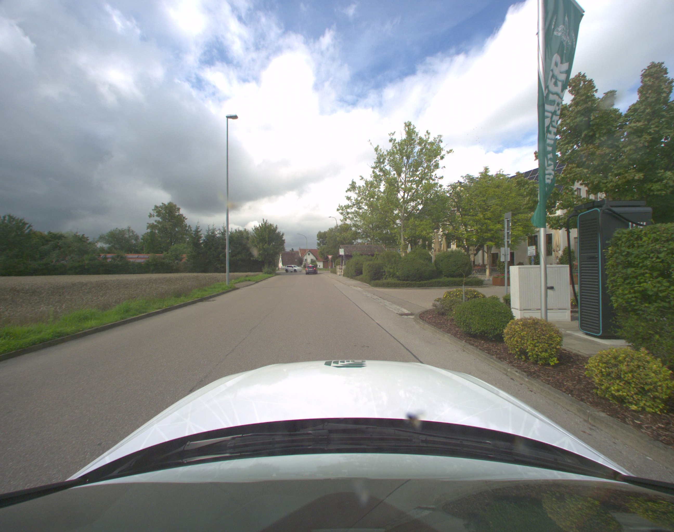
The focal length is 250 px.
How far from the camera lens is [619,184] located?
6.45 meters

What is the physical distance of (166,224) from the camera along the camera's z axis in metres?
78.2

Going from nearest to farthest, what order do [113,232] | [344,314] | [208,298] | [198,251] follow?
[344,314] < [208,298] < [198,251] < [113,232]

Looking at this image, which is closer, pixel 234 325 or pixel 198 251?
pixel 234 325

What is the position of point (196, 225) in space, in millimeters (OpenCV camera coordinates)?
(-25442, -6735, 44234)

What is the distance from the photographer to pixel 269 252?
4199 centimetres

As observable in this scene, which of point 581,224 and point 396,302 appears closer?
point 581,224

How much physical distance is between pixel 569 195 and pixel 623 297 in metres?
6.93

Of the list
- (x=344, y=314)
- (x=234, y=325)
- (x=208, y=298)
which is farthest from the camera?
(x=208, y=298)

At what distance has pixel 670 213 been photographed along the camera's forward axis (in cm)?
669

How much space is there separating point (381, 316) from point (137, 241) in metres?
91.7

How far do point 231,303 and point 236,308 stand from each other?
5.66 feet

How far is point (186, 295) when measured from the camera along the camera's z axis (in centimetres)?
1221

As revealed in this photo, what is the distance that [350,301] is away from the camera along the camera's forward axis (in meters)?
10.6

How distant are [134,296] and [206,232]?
1541 inches

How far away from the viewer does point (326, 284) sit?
20304mm

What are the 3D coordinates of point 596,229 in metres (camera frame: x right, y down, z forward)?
(4.24, -0.57, 4.19)

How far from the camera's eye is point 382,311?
8.22 meters

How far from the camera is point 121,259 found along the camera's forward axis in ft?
143

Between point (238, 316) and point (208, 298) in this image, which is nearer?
point (238, 316)

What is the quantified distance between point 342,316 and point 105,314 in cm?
720

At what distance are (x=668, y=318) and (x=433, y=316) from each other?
4.25m

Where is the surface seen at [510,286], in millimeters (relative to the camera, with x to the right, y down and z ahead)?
(4102, 517, 6115)
